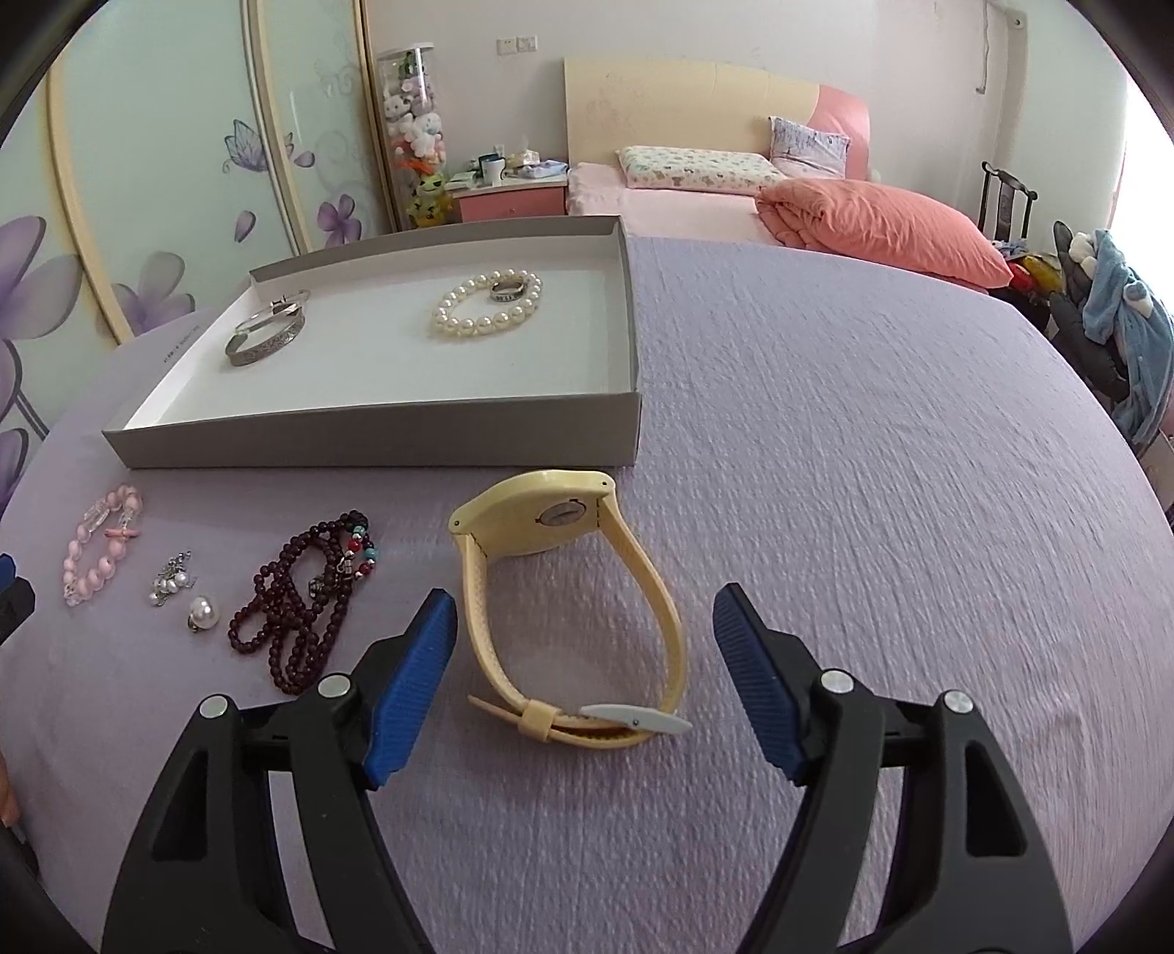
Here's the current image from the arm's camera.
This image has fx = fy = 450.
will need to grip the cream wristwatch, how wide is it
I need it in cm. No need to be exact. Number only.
5

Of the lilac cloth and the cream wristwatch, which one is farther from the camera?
lilac cloth

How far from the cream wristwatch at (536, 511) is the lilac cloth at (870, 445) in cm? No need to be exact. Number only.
15

